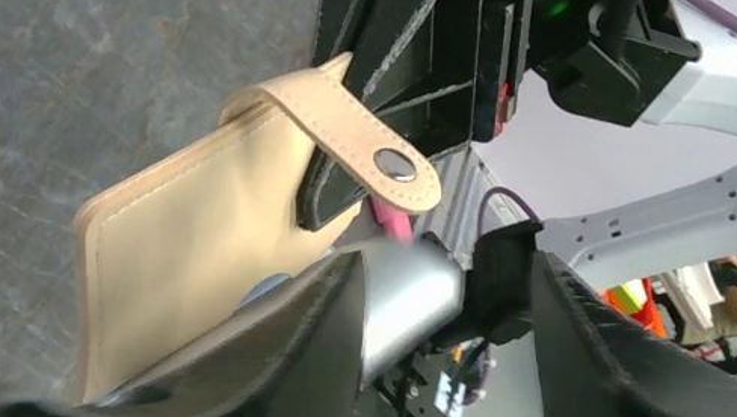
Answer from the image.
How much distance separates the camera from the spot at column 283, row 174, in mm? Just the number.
174
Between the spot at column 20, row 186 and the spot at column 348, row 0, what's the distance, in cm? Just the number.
26.7
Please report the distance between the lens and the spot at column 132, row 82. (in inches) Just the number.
18.5
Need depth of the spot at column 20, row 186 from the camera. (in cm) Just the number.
38.7
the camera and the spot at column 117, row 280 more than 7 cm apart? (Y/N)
Y
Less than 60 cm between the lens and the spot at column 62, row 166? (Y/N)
Y
